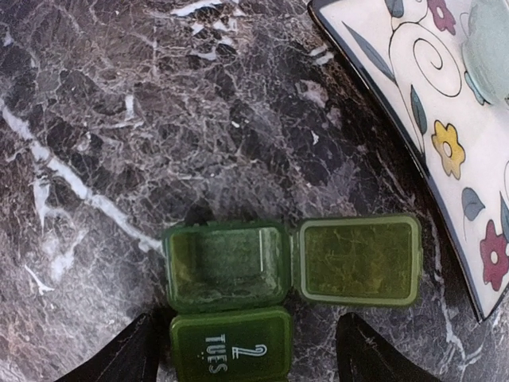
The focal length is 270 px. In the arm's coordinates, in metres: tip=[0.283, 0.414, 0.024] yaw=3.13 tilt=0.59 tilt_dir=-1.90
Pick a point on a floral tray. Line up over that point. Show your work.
Floral tray: at (402, 44)
Where the gripper would land: (248, 330)
Error right in the image: about 0.088 m
Error up in the image: about 0.137 m
Image right, in the arm's axes = (cos(yaw), sin(yaw)) = (cos(3.13), sin(3.13)) = (-1.000, 0.012)
Image up, in the arm's axes = (-sin(yaw), cos(yaw)) = (-0.012, -1.000)
Move = error right * image right + error up * image up = 0.088 * (-1.000, 0.012) + 0.137 * (-0.012, -1.000) = (-0.090, -0.136) m
Target = tip + move = (0.283, 0.414) + (-0.090, -0.136) = (0.193, 0.278) m
Distance to move = sqrt((-0.090)^2 + (-0.136)^2) = 0.163 m
Lined up before the move (within 0.02 m)? 0.163 >= 0.02, so no
